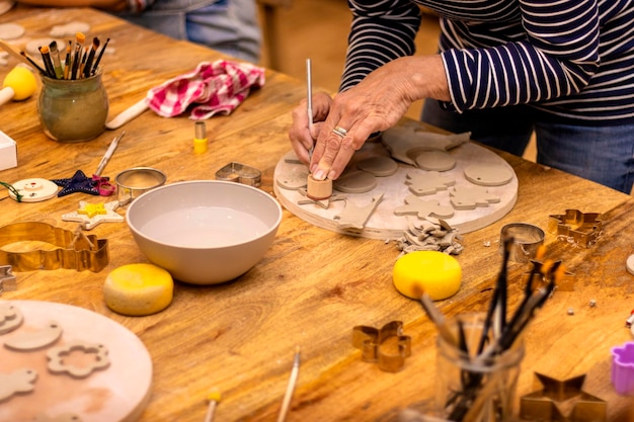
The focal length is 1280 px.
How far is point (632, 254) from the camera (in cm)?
144.8
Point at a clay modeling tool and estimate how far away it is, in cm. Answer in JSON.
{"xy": [309, 102], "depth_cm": 158.5}
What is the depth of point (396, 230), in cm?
147.1
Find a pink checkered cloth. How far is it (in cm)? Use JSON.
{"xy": [207, 89], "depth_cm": 178.1}
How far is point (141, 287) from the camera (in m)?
1.331
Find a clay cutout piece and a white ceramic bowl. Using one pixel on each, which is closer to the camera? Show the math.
Clay cutout piece: at (417, 140), depth ≈ 167.0 cm
White ceramic bowl: at (205, 229), depth ≈ 143.5 cm
Comparison: 143.5 < 167.0
Answer: white ceramic bowl
